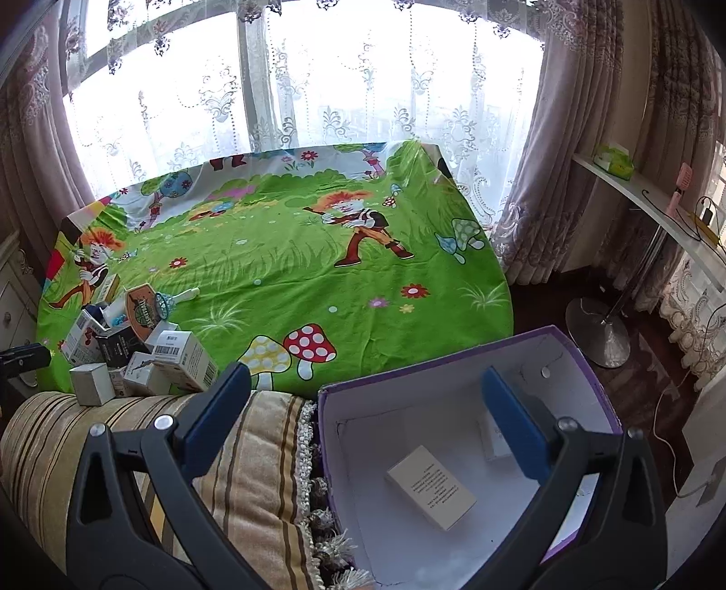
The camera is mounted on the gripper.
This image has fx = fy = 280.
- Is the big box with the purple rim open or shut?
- The box is open at the top.
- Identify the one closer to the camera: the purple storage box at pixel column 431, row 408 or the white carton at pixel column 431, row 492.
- the white carton
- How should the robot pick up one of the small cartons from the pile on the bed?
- Grip its sides gently, without crushing it.
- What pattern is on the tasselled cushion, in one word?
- Stripes
